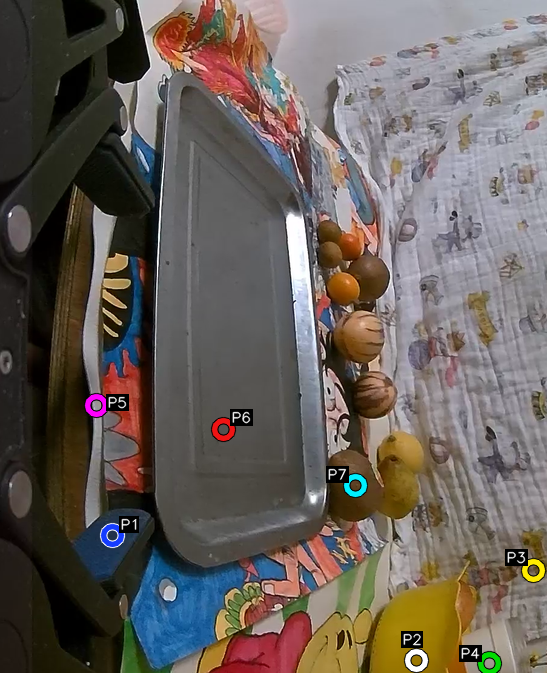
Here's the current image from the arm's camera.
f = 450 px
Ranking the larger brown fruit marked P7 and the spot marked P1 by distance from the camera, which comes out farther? The larger brown fruit marked P7
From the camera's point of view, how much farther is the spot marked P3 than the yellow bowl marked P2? 10.8cm
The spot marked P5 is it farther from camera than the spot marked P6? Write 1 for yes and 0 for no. 0
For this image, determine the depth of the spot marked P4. 31.4cm
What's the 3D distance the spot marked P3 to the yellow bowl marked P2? 21.9cm
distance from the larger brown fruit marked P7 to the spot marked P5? 24.4cm
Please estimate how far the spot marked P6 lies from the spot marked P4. 35.4cm
